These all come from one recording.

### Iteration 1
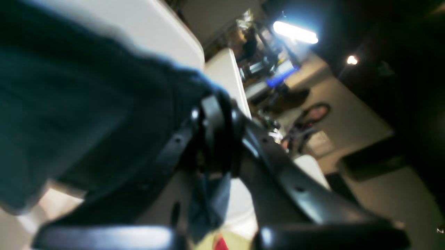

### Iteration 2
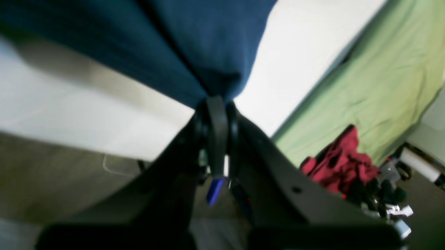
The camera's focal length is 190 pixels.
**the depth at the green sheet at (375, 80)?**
Approximately 14.0 inches

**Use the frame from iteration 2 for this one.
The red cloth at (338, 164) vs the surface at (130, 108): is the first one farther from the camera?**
Yep

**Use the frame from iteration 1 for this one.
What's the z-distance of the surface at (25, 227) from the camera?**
Approximately 15.5 inches

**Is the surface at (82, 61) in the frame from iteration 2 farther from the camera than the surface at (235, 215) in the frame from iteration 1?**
Nope

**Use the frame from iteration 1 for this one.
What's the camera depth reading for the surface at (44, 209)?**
Approximately 17.2 inches

